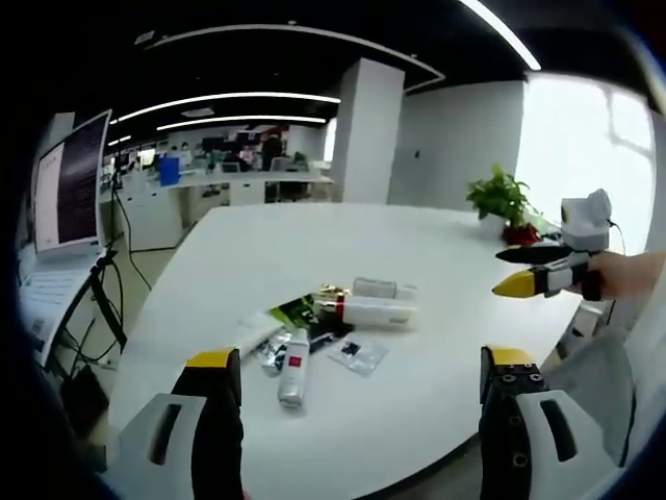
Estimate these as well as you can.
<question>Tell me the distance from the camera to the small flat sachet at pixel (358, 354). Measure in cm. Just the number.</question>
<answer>29.3</answer>
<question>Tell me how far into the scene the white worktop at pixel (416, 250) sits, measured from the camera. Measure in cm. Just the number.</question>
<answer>68.9</answer>
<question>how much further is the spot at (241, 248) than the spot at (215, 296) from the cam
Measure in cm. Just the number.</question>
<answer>19.8</answer>
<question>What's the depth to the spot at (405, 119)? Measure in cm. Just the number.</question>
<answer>320.9</answer>
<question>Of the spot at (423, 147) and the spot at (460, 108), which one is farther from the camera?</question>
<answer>spot at (423, 147)</answer>
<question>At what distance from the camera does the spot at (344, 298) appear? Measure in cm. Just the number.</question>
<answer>35.1</answer>
